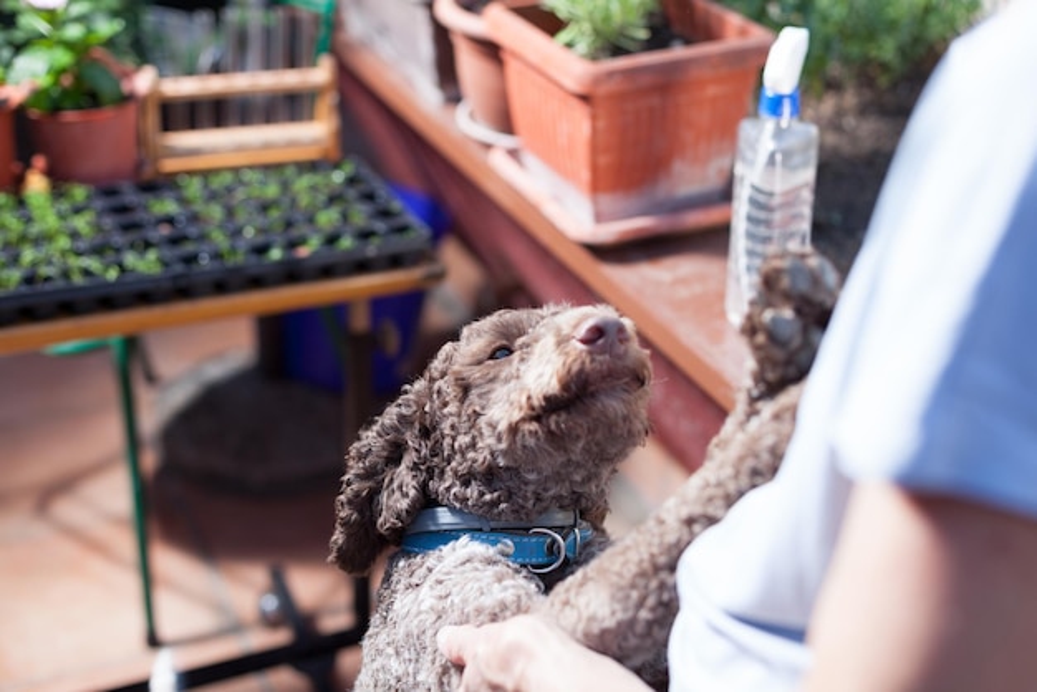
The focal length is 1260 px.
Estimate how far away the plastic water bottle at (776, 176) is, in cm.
155.4
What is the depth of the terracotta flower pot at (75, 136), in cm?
260.6
